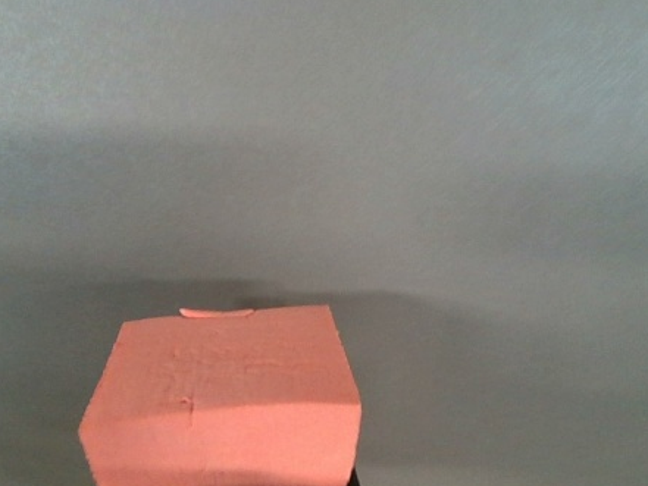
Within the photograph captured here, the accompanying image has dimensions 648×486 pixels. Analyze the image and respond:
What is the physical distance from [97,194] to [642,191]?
0.647 ft

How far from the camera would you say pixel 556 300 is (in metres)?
0.21

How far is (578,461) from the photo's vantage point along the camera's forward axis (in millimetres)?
227

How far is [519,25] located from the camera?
7.73 inches

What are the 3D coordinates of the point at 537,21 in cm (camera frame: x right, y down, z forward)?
(6.9, -7.2, 19.6)

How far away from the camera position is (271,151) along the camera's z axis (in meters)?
0.21

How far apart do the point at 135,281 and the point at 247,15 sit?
108mm

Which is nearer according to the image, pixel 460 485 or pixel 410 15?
pixel 410 15

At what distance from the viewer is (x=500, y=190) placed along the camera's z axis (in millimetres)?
208

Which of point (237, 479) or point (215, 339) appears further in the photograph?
point (215, 339)

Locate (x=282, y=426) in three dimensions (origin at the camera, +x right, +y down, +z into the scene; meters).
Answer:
(-0.009, 0.039, 0.118)

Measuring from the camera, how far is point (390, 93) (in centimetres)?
20.3

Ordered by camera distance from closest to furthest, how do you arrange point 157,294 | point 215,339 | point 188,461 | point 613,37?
1. point 188,461
2. point 215,339
3. point 613,37
4. point 157,294

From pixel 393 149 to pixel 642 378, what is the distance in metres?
0.13

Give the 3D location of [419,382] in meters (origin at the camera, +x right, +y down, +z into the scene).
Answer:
(0.037, 0.055, 0.225)

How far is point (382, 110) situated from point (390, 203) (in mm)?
33

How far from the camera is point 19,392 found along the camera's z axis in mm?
235

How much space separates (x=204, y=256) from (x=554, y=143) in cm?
13.2

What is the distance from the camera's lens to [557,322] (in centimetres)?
21.7

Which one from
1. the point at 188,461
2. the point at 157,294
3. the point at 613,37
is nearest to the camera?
the point at 188,461

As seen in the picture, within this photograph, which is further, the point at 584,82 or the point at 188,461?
the point at 584,82

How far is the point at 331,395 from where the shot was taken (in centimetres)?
12.0

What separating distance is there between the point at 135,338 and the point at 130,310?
0.08 metres
